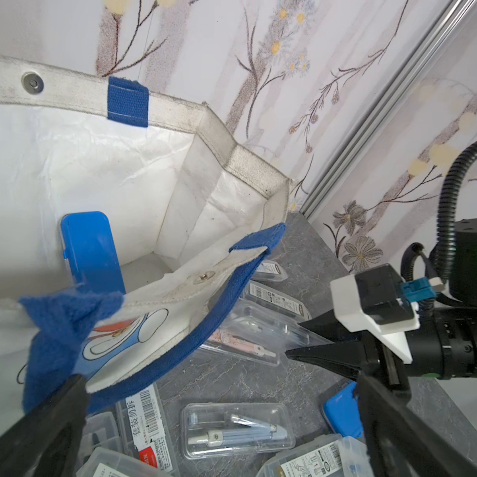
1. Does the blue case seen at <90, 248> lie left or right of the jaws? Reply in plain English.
To bring the tool in line with the blue case seen at <90, 248>, nudge it left.
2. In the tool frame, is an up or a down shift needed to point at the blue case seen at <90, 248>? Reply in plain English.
In gripper coordinates, the vertical direction toward the blue case seen at <90, 248> is down.
